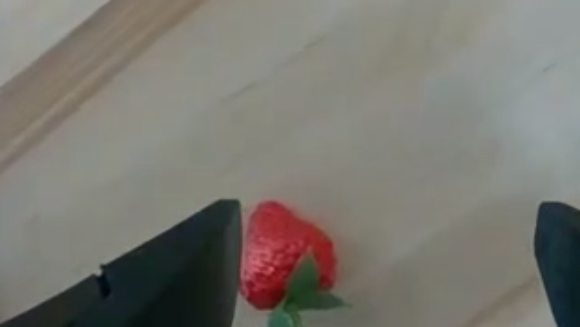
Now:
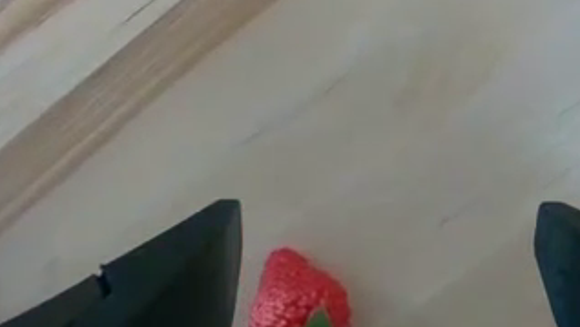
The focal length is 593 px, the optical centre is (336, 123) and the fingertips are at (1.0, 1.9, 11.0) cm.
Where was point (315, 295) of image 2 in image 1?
[302, 243]
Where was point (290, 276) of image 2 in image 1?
[277, 227]
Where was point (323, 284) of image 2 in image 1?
[309, 233]
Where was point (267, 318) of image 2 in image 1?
[255, 265]
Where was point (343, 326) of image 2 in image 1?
[329, 273]
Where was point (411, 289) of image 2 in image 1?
[393, 241]
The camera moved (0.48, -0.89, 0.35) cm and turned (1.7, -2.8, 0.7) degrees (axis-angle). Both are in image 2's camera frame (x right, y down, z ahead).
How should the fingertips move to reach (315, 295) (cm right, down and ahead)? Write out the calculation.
Same point in image 1: (302, 243)
Lens distortion: small
With the camera's turn undone = (302, 243) rotated by (-1.7, 2.8, -0.7) degrees = (332, 261)
Shift in y = 261 - 295 = -34 px
Pixels from centre = 261 - 123 = 138 px
Depth = (focal length × move down - pixels from centre × move ahead) / shift = (593 × (-0.89) - 138 × 0.35) / (-34) = (-527.77 - 48.3) / (-34) = -576.07 / (-34) = 16.9 cm
Right of the camera = (x - centre x) × depth / focal length = (315 - 336) × 16.9 / 593 = -0.6 cm
Down from the camera = (y - centre y) × depth / focal length = (295 - 123) × 16.9 / 593 = 4.9 cm
From the fingertips = (right, down, depth) - fingertips = (-0.6, 4.9, 16.9) - (1.0, 1.9, 11.0) = (-1.6, 3.0, 5.9) cm
Between the fingers? no
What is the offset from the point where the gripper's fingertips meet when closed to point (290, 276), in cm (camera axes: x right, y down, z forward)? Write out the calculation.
Same point in image 1: (277, 227)
Lens distortion: small
With the camera's turn undone = (277, 227) rotated by (-1.7, 2.8, -0.7) degrees = (307, 245)
Shift in y = 245 - 276 = -31 px
Pixels from centre = 245 - 123 = 122 px
Depth = (focal length × move down - pixels from centre × move ahead) / shift = (593 × (-0.89) - 122 × 0.35) / (-31) = (-527.77 - 42.7) / (-31) = -570.47 / (-31) = 18.4 cm
Right of the camera = (x - centre x) × depth / focal length = (290 - 336) × 18.4 / 593 = -1.4 cm
Down from the camera = (y - centre y) × depth / focal length = (276 - 123) × 18.4 / 593 = 4.7 cm
From the fingertips = (right, down, depth) - fingertips = (-1.4, 4.7, 18.4) - (1.0, 1.9, 11.0) = (-2.4, 2.8, 7.4) cm
Between the fingers? no
